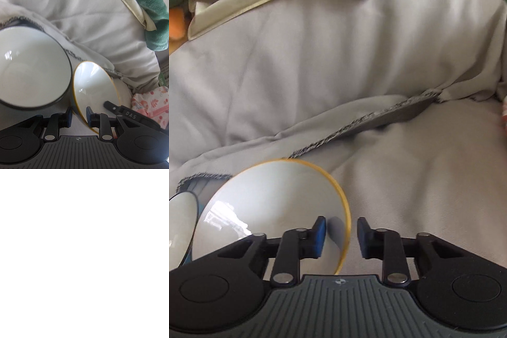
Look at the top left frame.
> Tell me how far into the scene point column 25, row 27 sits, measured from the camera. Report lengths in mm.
About 119 millimeters.
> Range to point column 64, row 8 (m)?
Its depth is about 0.232 meters.
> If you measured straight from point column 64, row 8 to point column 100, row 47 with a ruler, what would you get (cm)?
About 21.4 centimeters, straight-line.
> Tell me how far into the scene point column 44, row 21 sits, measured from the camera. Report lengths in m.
About 0.246 meters.
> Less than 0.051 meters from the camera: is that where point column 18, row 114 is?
No.
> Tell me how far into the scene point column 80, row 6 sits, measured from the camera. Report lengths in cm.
It's roughly 23.8 centimeters from the lens.
